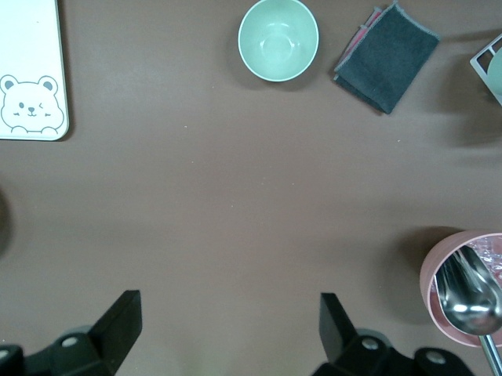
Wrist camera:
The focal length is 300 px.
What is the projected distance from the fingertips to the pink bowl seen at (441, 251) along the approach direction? 30.9 cm
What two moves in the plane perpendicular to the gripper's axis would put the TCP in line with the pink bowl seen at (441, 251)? 31.7 cm right, 7.6 cm down
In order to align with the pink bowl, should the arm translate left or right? right
